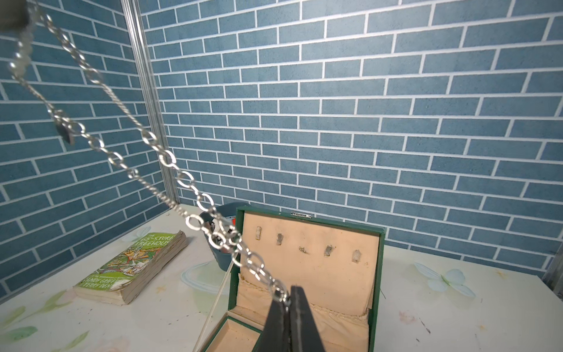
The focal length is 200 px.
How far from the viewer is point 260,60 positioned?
56.5 cm

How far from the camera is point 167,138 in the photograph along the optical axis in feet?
2.595

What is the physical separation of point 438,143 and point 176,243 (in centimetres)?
71.4

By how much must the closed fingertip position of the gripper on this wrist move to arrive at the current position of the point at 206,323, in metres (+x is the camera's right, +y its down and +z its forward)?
(-0.144, 0.193, 0.270)

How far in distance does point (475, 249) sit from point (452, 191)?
16.3 cm

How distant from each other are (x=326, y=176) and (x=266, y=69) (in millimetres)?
335

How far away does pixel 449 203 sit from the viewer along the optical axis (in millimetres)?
503

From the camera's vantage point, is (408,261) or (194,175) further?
(194,175)

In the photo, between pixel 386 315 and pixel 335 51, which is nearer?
pixel 386 315

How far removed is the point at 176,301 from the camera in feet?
1.382

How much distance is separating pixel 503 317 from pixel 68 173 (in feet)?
3.552

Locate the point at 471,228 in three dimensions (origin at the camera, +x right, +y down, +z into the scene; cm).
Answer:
(47.6, 10.8, 50.3)

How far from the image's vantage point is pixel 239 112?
63.9 cm

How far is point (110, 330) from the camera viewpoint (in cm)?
36.7

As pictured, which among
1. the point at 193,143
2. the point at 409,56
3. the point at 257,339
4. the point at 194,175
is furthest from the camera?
the point at 194,175

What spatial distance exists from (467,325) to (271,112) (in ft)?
2.081

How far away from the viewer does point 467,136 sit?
1.463 ft

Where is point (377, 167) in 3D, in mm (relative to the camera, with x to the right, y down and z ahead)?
(254, -37, 539)

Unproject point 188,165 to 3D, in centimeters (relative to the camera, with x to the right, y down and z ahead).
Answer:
(-38.4, -6.2, 79.6)

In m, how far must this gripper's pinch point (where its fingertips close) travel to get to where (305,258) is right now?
0.236

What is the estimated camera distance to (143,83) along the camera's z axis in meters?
0.706

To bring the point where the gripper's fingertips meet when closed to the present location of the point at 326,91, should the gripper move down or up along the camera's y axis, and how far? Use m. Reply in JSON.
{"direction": "up", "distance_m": 0.277}

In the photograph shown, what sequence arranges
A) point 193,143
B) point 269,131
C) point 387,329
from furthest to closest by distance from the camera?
point 193,143
point 269,131
point 387,329

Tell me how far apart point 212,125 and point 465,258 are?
84.5cm

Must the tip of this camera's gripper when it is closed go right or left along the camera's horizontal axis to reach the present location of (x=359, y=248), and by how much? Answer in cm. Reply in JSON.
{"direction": "right", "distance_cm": 11.2}

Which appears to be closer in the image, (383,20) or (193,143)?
(383,20)

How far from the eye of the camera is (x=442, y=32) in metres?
0.402
